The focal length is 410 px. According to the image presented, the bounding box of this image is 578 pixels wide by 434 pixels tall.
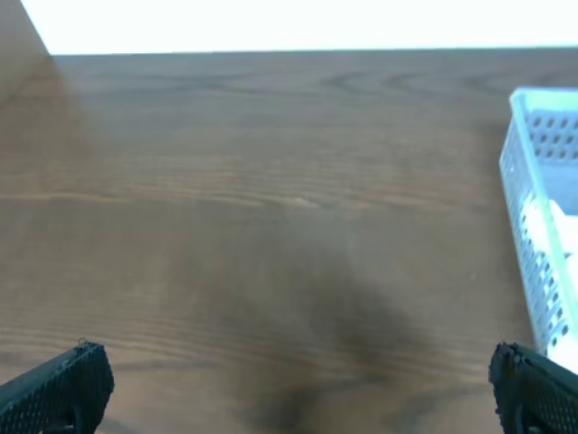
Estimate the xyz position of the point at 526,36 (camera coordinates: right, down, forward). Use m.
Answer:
(0.370, -0.281, 0.629)

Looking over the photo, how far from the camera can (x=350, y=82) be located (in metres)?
0.612

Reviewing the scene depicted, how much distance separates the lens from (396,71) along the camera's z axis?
62.0cm

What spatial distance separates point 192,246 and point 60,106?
1.226 ft

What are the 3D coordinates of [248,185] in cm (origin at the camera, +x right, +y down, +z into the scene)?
(-4.8, -3.7, 48.7)

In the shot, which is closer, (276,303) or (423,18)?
(276,303)

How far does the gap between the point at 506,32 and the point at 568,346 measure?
20.78 inches

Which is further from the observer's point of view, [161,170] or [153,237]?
[161,170]

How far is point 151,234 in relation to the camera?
450mm

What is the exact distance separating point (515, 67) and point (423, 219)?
346mm

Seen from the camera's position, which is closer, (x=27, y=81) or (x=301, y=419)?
(x=301, y=419)

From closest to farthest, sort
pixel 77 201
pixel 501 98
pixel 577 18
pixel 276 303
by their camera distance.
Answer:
pixel 276 303 < pixel 77 201 < pixel 501 98 < pixel 577 18

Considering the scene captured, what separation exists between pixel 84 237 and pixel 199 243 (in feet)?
0.433

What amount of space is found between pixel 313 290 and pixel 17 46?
64.1cm

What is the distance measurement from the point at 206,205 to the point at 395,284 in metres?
0.225

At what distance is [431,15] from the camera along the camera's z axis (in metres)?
0.621

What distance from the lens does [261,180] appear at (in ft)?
1.612

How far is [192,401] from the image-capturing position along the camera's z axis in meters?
0.331

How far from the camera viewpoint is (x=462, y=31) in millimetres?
633

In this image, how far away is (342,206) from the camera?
0.454 m

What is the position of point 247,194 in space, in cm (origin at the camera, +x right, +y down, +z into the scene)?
(-4.8, -2.6, 47.7)

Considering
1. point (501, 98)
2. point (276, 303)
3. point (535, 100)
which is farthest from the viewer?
point (501, 98)

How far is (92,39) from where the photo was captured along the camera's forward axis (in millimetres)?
709
